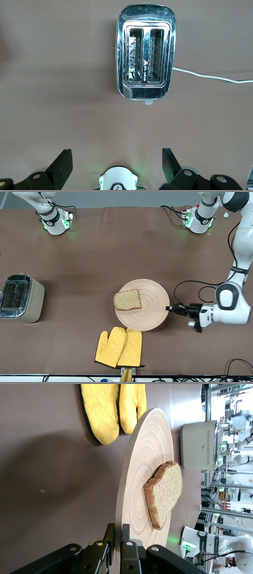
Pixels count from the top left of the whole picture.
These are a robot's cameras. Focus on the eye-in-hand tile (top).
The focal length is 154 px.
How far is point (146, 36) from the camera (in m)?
0.389
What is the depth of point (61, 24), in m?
0.530
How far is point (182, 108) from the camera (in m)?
0.643
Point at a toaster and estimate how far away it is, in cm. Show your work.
Pixel: (145, 51)
Edge pixels: (116, 53), (174, 50)
Size in pixels = √((174 - 116)² + (53 - 50)²) = 58 px
Real size ≈ 15.4 cm
Distance = focal length · real size / size in pixels = 154 · 15.4 / 58 = 40.9 cm
